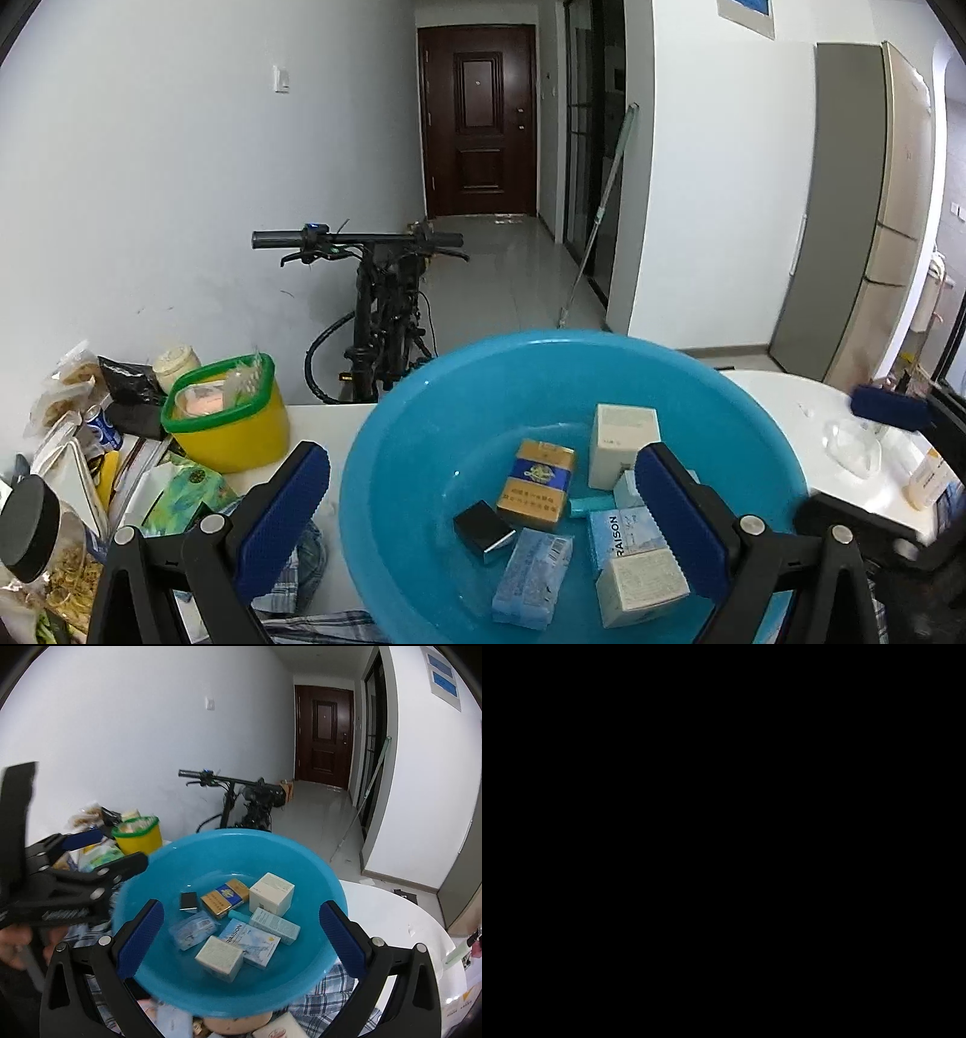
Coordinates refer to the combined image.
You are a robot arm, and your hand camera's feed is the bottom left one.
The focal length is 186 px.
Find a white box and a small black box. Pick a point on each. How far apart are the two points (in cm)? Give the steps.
White box: pixel (271, 894), depth ≈ 29.1 cm
Small black box: pixel (189, 901), depth ≈ 31.6 cm
Offset in the image plane ≈ 14.4 cm
Depth offset = 31.6 - 29.1 = 2.5 cm
Total distance = √(offset in the image plane² + depth offset²) = √(14.4² + 2.5²) = 14.6 cm
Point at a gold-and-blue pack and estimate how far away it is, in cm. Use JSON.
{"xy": [224, 898], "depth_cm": 33.3}
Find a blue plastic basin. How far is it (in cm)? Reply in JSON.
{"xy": [304, 863], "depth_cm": 31.4}
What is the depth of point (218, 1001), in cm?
12.7
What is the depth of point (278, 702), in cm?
202.2
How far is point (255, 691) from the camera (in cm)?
140.0
